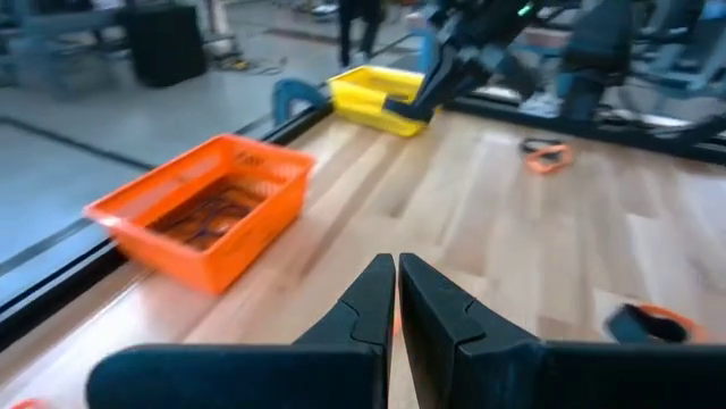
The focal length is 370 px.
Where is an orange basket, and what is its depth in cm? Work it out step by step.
Position in the image: (195, 217)
Edges: (142, 262), (259, 142)
Apparent span = √((259 − 142)² + (262 − 142)²) = 168 px
Actual span ≈ 14.9 cm
Depth = focal length × actual span / apparent span = 370 × 14.9 / 168 = 32.8 cm
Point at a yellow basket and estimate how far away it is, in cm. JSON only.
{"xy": [399, 83], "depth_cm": 59.6}
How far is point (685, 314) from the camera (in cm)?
29.0
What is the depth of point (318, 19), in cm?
547.3
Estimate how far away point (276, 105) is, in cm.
59.0
